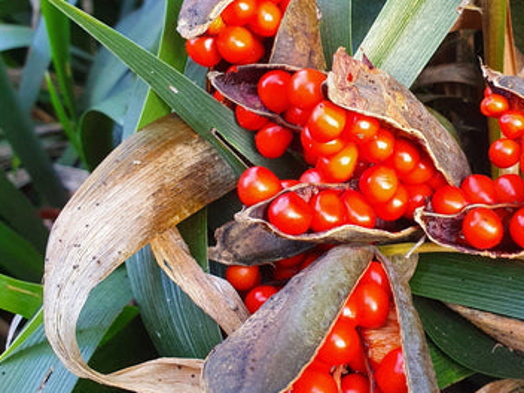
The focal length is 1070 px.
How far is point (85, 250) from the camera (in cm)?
25.1
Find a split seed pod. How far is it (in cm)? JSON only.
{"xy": [292, 353], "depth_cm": 22.4}
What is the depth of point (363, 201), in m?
0.250
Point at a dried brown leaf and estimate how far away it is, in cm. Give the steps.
Pixel: (119, 231)
Endpoints: (90, 377), (164, 118)
Span in pixels = √((164 − 90)² + (377 − 118)²) = 269 px
Actual span ≈ 6.5 cm
Distance from the camera = focal length × actual span / span in pixels = 1070 × 6.5 / 269 = 25.9 cm
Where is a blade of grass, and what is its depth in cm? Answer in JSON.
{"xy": [168, 87], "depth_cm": 25.6}
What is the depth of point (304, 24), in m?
0.263
